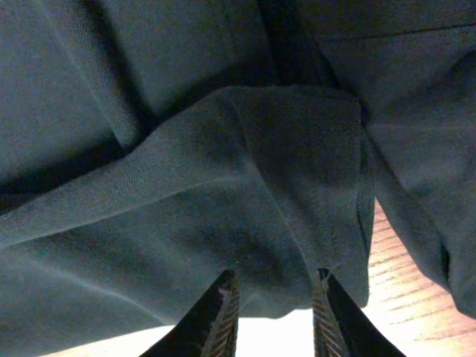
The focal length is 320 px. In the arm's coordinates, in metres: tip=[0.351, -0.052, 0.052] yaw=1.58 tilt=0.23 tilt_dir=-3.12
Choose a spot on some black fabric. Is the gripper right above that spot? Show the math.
Black fabric: pixel (474, 88)
Going straight down, the gripper lands at: (277, 233)
Error right in the picture ≈ 0.070 m
Error up in the picture ≈ 0.061 m
Picture right, in the arm's axes = (cos(yaw), sin(yaw)) = (cos(1.58), sin(1.58)) = (-0.009, 1.000)
Picture up, in the arm's axes = (-sin(yaw), cos(yaw)) = (-1.000, -0.009)
Move = error right × picture right + error up × picture up = 0.070 × (-0.009, 1.000) + 0.061 × (-1.000, -0.009) = (-0.062, 0.069) m
Target = tip + move = (0.351, -0.052) + (-0.062, 0.069) = (0.289, 0.017) m
Length of the move = √((-0.062)² + 0.069²) = 0.093 m
Lined up (within 0.02 m)? 0.093 ≥ 0.02, so no
